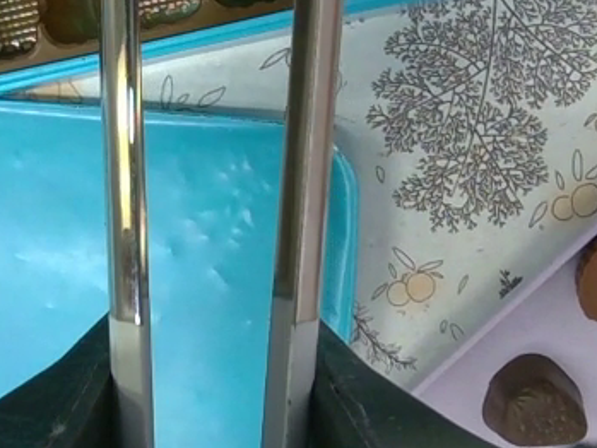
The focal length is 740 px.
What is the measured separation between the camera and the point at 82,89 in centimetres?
23.3

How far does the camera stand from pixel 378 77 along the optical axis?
239mm

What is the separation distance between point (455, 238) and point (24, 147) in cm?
14.5

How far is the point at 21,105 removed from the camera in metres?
0.230

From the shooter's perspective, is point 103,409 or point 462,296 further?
point 462,296

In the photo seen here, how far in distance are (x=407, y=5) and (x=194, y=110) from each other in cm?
7.4

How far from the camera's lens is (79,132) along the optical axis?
0.770 ft

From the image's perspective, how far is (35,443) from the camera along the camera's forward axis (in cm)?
7.6

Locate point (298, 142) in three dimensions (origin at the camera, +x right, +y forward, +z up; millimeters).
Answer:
(0, 99, 11)

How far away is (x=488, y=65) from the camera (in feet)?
0.788

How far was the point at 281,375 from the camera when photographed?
0.103 m

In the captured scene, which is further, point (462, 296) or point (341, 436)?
point (462, 296)

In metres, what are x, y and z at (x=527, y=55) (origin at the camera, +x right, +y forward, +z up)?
(0.071, 0.240, 0.053)

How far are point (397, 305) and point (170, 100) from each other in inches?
4.03

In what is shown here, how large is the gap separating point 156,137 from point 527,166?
0.120 m

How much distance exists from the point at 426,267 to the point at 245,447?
8.9 centimetres

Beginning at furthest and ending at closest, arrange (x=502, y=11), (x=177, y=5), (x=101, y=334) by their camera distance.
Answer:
(x=502, y=11), (x=177, y=5), (x=101, y=334)

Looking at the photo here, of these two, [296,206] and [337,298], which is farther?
[337,298]

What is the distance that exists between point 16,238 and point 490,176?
0.158m

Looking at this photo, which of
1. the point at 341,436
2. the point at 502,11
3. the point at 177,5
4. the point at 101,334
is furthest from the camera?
the point at 502,11

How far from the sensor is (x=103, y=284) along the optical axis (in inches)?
9.66

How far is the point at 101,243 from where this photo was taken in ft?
0.796

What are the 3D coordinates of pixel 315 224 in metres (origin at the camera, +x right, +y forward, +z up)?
(0.002, 0.100, 0.000)
